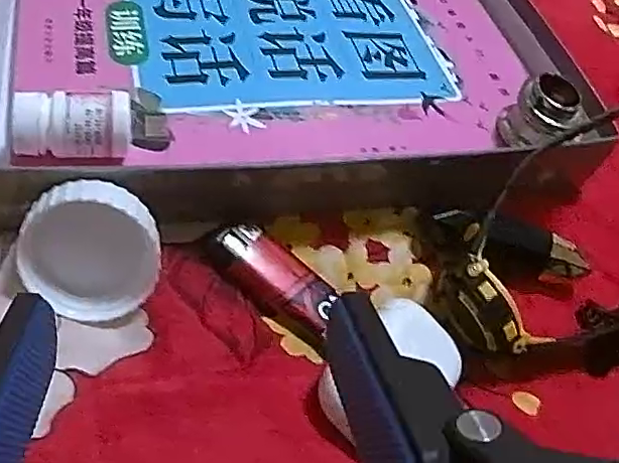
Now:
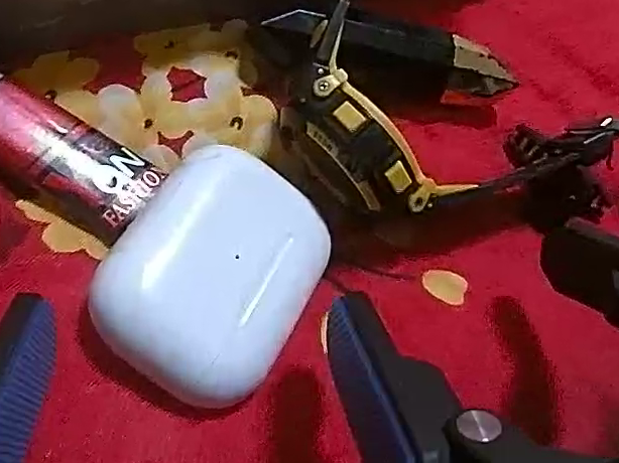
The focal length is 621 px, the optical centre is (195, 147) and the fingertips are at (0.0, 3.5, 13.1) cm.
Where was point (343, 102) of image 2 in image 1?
[484, 281]
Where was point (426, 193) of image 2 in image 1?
[524, 342]
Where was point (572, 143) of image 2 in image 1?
out of view
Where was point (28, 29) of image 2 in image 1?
[272, 197]
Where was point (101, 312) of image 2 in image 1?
[326, 397]
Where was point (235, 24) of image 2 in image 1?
[410, 210]
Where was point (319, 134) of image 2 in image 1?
[466, 299]
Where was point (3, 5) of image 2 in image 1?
[258, 179]
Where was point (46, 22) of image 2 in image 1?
[284, 193]
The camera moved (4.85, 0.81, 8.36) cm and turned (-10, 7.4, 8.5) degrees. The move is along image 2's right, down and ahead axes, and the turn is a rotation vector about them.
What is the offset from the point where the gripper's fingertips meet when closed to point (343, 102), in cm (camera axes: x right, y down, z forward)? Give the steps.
In image 1: (484, 281)
Lens distortion: too large to triangulate
Estimated depth ≈ 14.2 cm
Right of the camera = (x - centre x) * depth / focal length = (343 - 195) * 14.2 / 621 = 3.4 cm
Down from the camera = (y - centre y) * depth / focal length = (102 - 147) * 14.2 / 621 = -1.0 cm
Offset = (right, down, depth) - fingertips = (3.4, -1.0, 14.2) - (0.0, 3.5, 13.1) = (3.4, -4.5, 1.1) cm
If I closed now, would that point be between the fingertips? no
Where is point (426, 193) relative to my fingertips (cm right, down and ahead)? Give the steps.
In image 1: (524, 342)
Lens distortion: too large to triangulate
Estimated depth ≈ 14.4 cm
Right of the camera ≈ 5.7 cm
Down from the camera ≈ 1.1 cm
Offset = (right, down, depth) - fingertips = (5.7, 1.1, 14.4) - (0.0, 3.5, 13.1) = (5.7, -2.4, 1.3) cm
If I closed now, would that point be between the fingertips? no
